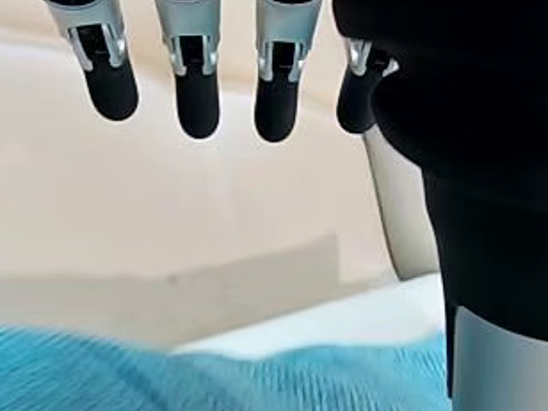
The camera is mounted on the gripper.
pixel <189, 40> further from lens than pixel <194, 306>
(A) Yes
(B) No
Answer: B
How far away does pixel <506, 347> sit from the point where this was shot?
(A) 0.091 m
(B) 0.061 m
(C) 0.135 m
Answer: B
Not the pixel distance, the real one: how far is pixel <330, 207> from pixel <506, 347>?
(A) 3.920 m
(B) 0.383 m
(C) 0.832 m
(D) 1.806 m
Answer: B
Less than 0.09 m between the lens and pixel <472, 294>?
(A) No
(B) Yes
Answer: B
Which has the lower depth value, pixel <330, 207> or pixel <127, 298>?
(A) pixel <127, 298>
(B) pixel <330, 207>
Answer: A
Using depth, how far is pixel <189, 40> from pixel <127, 298>?
(A) 0.099 m
(B) 0.161 m
(C) 0.263 m
(D) 0.060 m
Answer: B
